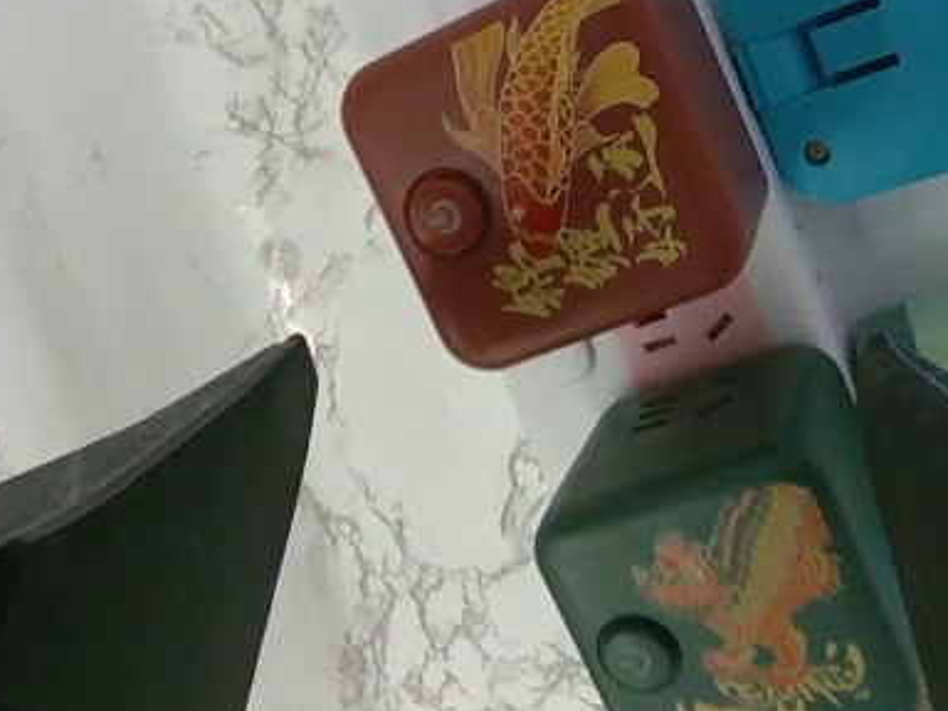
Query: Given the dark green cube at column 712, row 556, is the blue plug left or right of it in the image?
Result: right
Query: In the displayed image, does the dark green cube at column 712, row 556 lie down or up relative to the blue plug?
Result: down
